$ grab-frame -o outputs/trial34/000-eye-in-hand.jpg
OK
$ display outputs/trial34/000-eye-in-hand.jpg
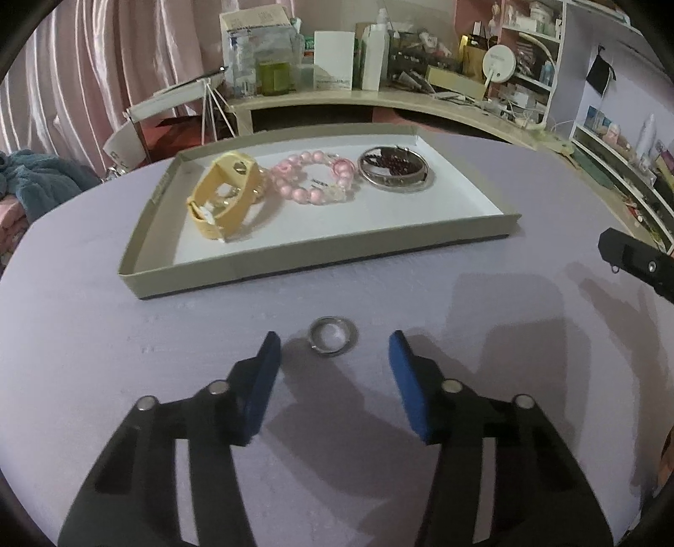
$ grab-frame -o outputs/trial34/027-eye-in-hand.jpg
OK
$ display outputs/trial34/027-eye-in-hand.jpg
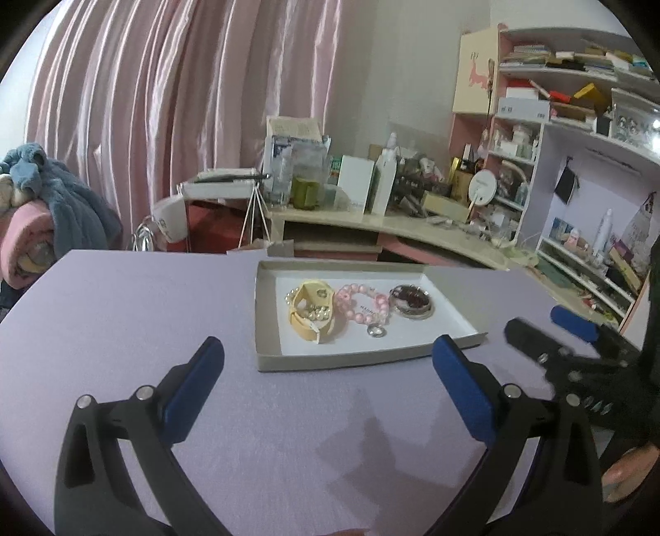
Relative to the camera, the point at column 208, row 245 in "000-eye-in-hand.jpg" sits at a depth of 18 cm.
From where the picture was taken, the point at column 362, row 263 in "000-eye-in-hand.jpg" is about 17 cm away.
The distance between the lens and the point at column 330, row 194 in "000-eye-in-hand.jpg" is 21 cm.
